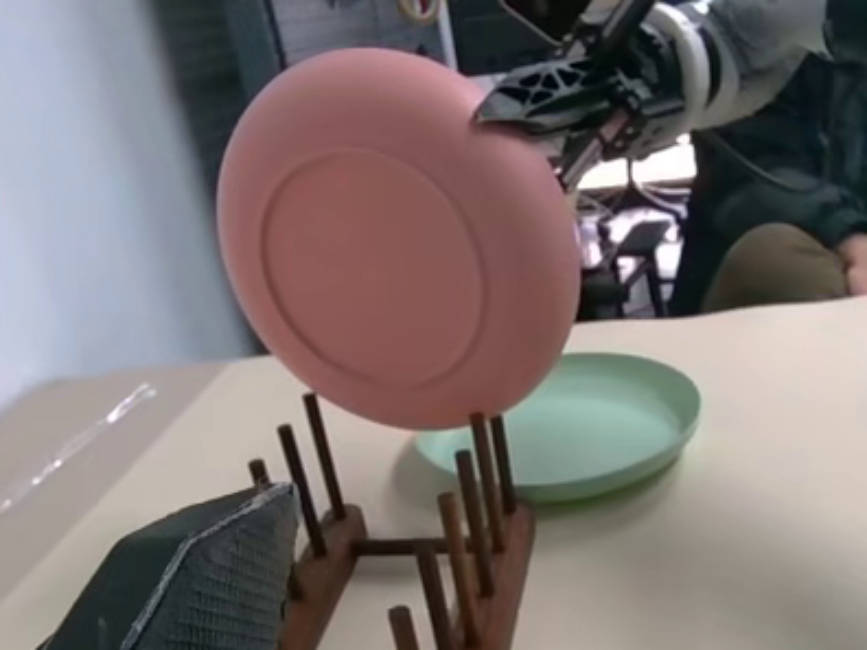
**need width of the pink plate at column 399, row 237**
0.176m

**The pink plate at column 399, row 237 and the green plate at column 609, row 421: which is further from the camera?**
the green plate

